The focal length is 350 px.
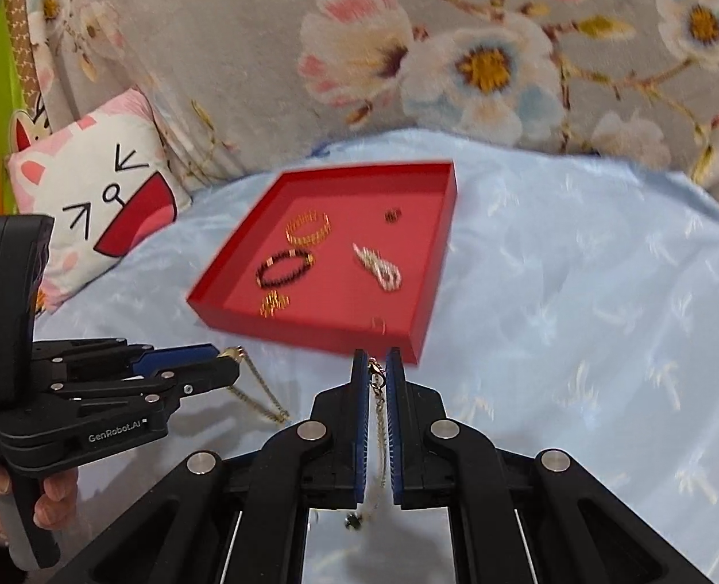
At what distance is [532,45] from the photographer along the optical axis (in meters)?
0.31

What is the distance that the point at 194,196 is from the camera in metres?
0.66

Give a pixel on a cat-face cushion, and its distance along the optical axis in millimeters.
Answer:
(90, 198), 490 millimeters

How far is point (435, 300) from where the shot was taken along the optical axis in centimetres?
32.6

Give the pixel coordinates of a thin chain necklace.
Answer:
(379, 399)

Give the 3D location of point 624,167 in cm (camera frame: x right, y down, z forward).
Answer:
(35.5, -16.3, 36.0)

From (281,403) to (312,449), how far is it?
0.740 feet

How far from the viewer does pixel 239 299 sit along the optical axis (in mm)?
396

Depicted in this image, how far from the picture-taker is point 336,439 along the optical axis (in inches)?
3.16

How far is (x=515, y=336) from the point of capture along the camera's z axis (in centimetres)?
27.9

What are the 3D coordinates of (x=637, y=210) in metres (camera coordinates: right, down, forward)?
(0.316, -0.089, 0.306)

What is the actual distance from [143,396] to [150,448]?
192 mm

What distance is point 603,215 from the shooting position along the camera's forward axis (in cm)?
32.0

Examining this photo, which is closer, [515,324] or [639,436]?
[639,436]

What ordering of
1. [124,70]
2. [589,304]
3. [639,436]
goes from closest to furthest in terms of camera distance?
[639,436]
[589,304]
[124,70]

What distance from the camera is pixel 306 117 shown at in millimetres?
506

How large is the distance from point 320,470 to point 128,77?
0.84 meters

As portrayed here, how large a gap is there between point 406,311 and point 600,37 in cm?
39.0

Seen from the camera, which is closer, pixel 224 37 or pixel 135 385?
pixel 135 385
